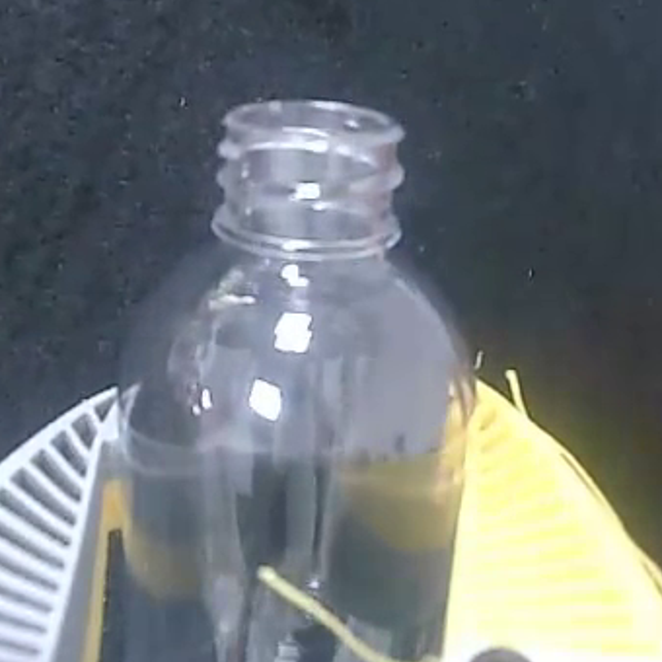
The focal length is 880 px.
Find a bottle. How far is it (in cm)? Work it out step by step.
Location: (283, 507)
Opposite edges: (121, 433), (464, 433)
Apparent size = 464 - 121 = 343 px
Actual size ≈ 4.3 cm
Depth = focal length * actual size / apparent size = 880 * 4.3 / 343 = 11.0 cm
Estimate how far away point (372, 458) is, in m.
0.102
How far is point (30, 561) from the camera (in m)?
0.094
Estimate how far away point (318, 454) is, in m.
0.101
